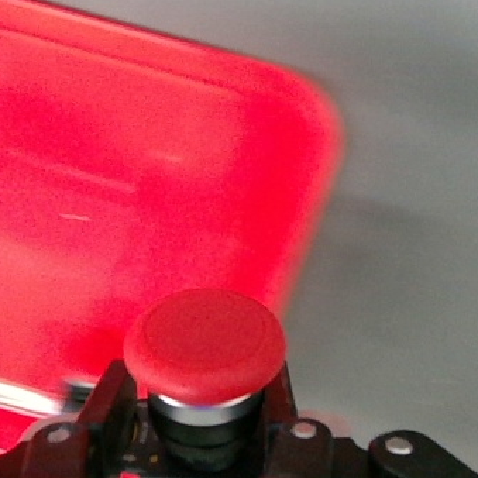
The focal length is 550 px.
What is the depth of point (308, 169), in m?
0.259
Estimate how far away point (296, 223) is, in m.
0.275
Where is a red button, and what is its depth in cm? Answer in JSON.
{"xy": [207, 347], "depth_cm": 12.9}
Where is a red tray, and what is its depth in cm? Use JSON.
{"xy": [20, 171], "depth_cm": 30.6}
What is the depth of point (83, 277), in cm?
33.8
